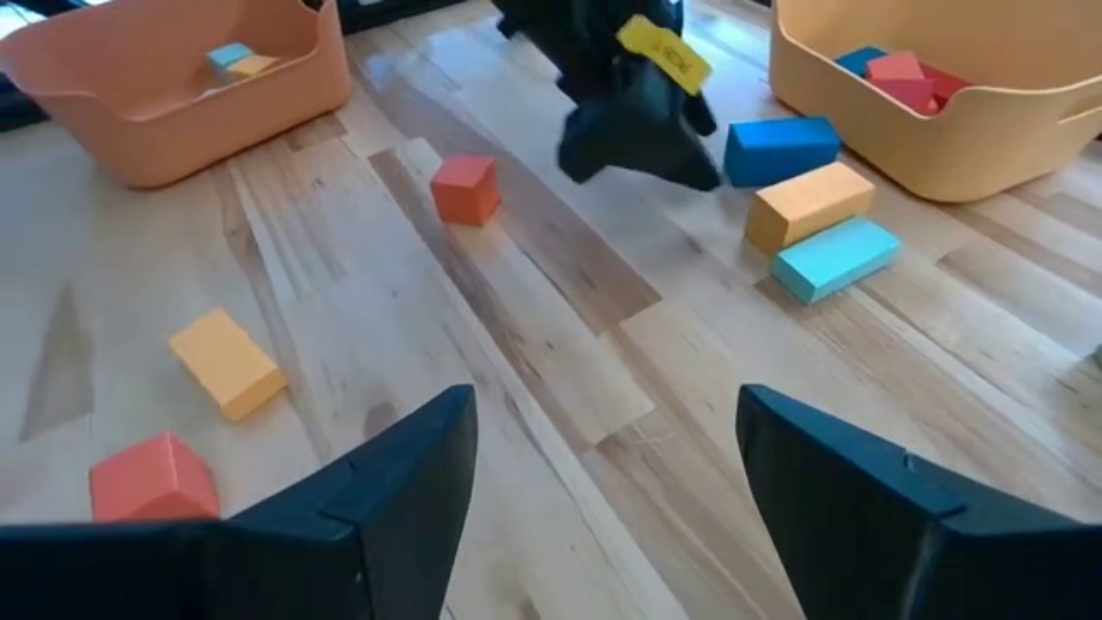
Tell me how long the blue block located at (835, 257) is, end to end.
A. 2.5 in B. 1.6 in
A
